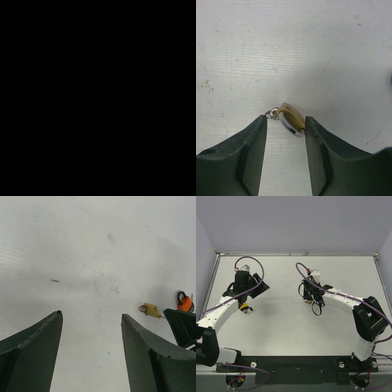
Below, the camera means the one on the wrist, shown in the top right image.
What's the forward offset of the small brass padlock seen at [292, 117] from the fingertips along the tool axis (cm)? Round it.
3cm or so.
